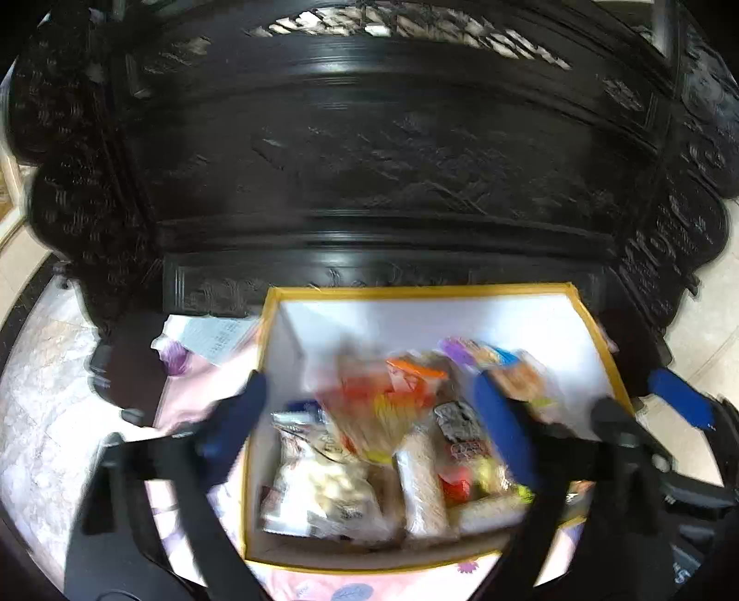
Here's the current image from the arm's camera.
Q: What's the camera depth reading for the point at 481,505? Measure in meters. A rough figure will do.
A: About 0.17 m.
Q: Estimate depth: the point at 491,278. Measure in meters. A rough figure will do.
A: About 0.31 m.
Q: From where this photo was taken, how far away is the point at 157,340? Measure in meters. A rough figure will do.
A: About 0.29 m.
